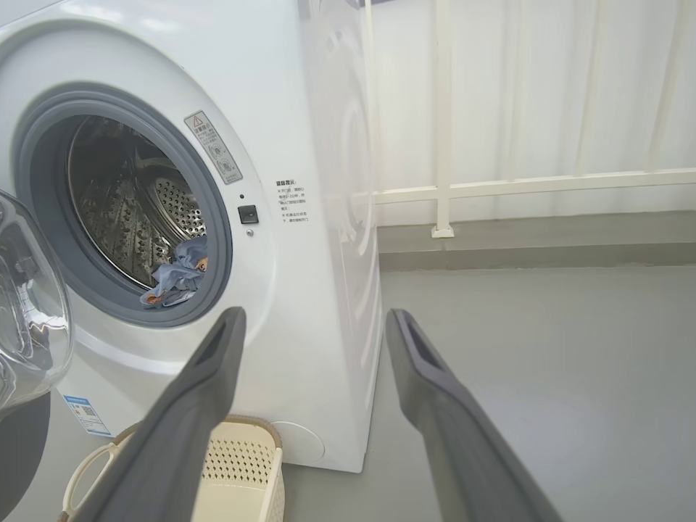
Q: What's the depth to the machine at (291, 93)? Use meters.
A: 0.335 m
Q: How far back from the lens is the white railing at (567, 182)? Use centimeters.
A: 120.2 cm
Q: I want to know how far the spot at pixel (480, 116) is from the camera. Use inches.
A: 47.4 in
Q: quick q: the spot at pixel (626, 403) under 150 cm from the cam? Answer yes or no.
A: Yes
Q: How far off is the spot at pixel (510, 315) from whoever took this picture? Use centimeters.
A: 96.5 cm
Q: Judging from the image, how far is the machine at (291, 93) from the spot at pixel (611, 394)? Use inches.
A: 30.4 in
